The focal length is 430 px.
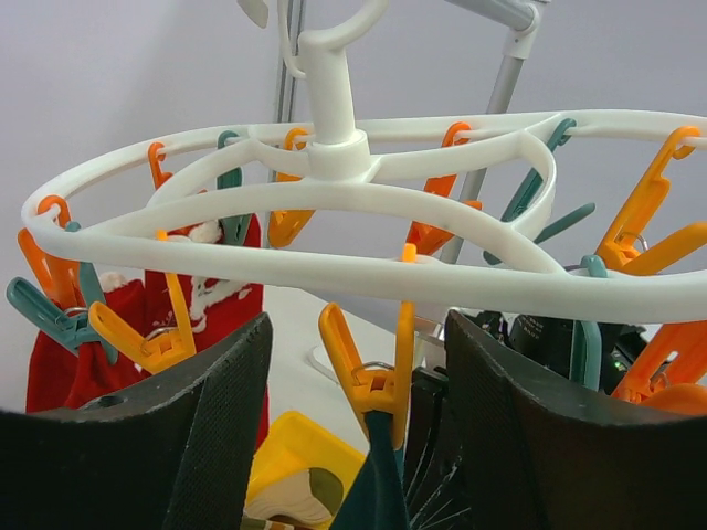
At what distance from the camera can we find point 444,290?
0.11 meters

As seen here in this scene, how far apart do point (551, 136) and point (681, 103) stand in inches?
22.46

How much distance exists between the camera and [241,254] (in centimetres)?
13.1

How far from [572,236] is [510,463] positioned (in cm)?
73.0

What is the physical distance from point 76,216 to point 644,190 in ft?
2.10

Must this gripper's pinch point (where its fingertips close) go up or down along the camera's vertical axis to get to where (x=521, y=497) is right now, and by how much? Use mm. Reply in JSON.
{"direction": "down", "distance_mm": 21}

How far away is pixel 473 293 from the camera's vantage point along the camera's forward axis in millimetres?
112

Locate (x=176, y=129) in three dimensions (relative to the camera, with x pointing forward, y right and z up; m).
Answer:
(0.674, -0.288, 0.215)

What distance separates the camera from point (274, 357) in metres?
0.78

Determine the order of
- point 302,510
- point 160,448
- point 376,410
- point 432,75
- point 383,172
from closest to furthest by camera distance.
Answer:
point 160,448 → point 376,410 → point 383,172 → point 302,510 → point 432,75

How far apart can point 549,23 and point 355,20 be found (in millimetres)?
644

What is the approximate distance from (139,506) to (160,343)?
0.380ft

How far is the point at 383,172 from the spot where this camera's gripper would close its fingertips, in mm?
60

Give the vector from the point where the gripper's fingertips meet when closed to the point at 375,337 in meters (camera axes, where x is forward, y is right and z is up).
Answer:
(0.734, 0.033, -0.125)

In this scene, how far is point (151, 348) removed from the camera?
0.553 ft

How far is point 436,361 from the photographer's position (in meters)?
0.30

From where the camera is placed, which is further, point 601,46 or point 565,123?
point 601,46

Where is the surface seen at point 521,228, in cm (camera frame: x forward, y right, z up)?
(12.6, 4.7, 1.1)

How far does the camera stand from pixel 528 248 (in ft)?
0.39

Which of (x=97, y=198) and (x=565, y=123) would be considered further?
(x=97, y=198)

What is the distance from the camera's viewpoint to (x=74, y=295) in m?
0.19

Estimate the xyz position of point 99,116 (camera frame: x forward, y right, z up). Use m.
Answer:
(0.560, -0.340, 0.197)

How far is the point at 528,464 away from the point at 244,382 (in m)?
0.07

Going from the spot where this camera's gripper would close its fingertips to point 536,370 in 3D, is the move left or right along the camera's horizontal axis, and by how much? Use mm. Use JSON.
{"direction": "right", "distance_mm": 39}

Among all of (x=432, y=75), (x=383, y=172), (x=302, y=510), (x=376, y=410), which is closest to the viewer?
(x=376, y=410)

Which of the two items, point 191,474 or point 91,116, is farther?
point 91,116

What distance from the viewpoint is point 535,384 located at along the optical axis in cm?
8.4
